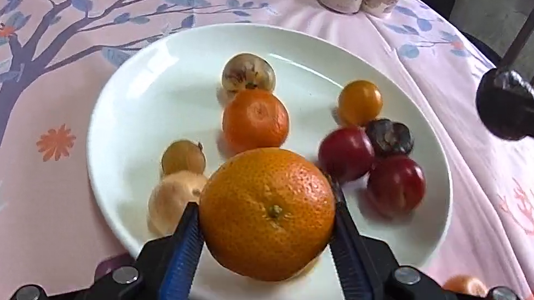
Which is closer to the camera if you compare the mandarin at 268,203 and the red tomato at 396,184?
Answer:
Should be the mandarin.
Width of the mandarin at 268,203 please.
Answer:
I'd say 4.5 cm.
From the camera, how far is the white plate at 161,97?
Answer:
Around 25.0 cm.
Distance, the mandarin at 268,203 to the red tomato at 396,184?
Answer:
Roughly 13.0 cm in a straight line.
